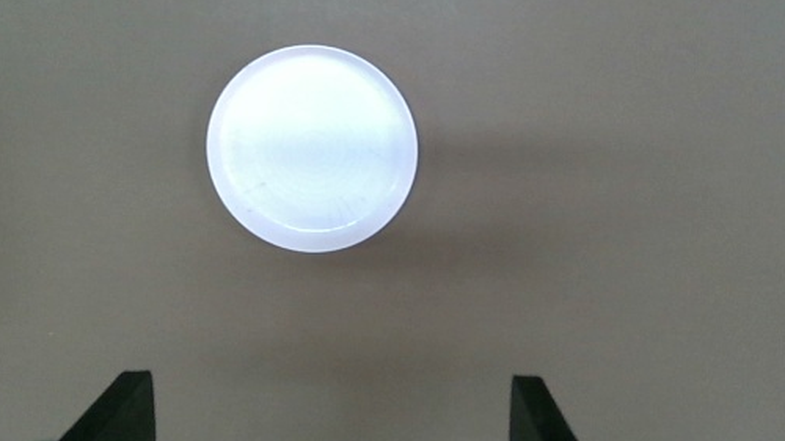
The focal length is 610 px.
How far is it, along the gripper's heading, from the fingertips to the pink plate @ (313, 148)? 0.389 m
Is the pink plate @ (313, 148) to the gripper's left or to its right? left
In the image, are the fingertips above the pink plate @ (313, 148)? no
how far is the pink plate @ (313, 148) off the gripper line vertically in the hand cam up 0.034 m
